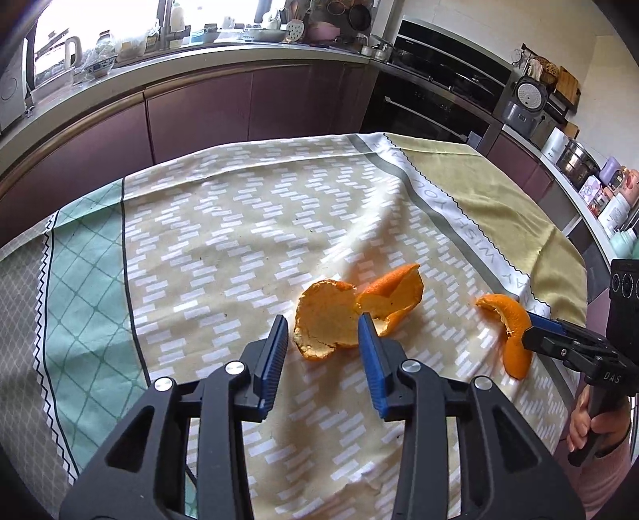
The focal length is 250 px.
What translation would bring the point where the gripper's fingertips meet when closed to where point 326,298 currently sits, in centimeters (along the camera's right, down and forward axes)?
(0.3, -1.3, 0.0)

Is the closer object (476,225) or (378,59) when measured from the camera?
(476,225)

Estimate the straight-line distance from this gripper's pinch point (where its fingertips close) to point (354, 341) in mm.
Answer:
22

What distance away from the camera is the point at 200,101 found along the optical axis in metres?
0.452

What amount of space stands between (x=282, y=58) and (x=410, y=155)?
617mm

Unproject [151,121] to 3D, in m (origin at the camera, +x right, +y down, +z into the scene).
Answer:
(-0.357, -0.287, 0.363)

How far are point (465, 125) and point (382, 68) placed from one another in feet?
2.050

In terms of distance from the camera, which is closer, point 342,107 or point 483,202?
point 483,202

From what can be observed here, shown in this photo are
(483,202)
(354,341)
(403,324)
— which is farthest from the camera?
(483,202)

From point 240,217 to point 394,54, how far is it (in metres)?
1.796

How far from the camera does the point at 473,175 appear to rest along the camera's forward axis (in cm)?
37.5

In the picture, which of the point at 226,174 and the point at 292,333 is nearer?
the point at 292,333

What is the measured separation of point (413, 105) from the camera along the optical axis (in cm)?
126.5

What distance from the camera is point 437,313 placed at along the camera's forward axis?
6.72 inches

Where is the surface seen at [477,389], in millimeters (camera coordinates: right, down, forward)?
(51, 43, 61)

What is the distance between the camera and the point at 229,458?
0.134 ft

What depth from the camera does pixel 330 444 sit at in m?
0.101

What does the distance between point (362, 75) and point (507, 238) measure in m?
1.484

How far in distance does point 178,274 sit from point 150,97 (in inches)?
18.02

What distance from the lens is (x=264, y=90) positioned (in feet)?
2.072

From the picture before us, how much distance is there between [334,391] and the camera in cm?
12.1

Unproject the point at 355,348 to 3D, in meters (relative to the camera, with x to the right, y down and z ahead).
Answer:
(0.020, 0.054, 0.140)

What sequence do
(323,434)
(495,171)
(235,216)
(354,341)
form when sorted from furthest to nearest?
(495,171), (235,216), (354,341), (323,434)

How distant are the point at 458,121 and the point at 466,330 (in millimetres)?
1554

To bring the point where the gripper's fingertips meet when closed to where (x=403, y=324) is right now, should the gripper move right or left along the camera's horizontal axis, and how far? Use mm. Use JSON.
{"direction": "right", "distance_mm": 56}

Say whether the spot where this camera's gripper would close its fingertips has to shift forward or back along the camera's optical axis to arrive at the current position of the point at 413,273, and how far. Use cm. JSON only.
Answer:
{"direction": "forward", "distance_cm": 2.4}

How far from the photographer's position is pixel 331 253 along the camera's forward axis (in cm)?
18.0
